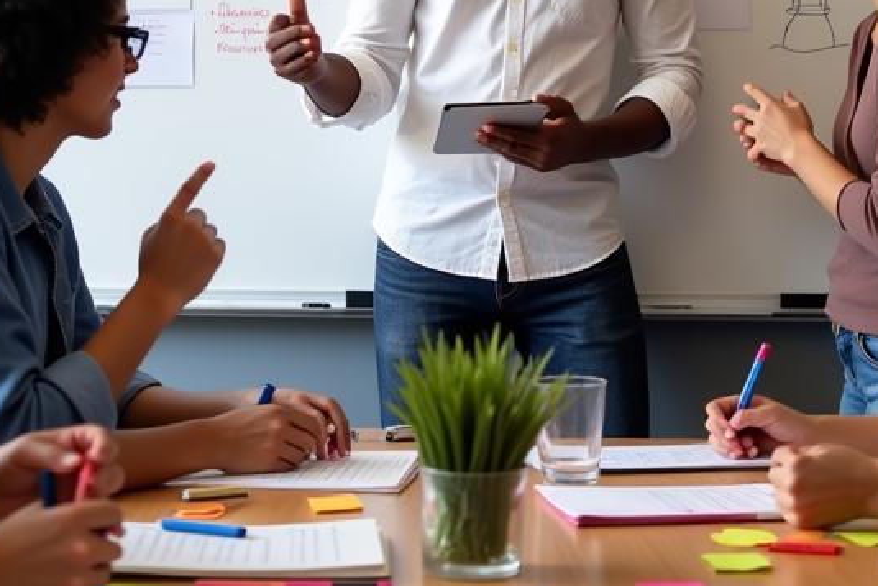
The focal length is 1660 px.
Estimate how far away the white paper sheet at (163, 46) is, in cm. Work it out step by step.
Endpoints: (164, 9), (164, 89)
Physical size ≈ 16.0 cm
Apparent size = 89 − 9 = 80 px
Depth = focal length × physical size / apparent size = 1660 × 16.0 / 80 = 332.0 cm
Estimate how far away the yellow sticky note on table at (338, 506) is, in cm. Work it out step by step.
Endpoints: (307, 507), (363, 504)
Physical size ≈ 5.9 cm
Apparent size = √((363 − 307)² + (507 − 504)²) = 56 px
Depth = focal length × physical size / apparent size = 1660 × 5.9 / 56 = 174.9 cm
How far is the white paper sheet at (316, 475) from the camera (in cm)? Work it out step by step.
Endpoints: (189, 478), (415, 478)
Physical size ≈ 25.8 cm
Apparent size = 415 − 189 = 226 px
Depth = focal length × physical size / apparent size = 1660 × 25.8 / 226 = 189.5 cm
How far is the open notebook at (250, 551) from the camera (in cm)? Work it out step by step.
Endpoints: (119, 548), (386, 548)
Physical size ≈ 24.8 cm
Apparent size = 386 − 119 = 267 px
Depth = focal length × physical size / apparent size = 1660 × 24.8 / 267 = 154.2 cm
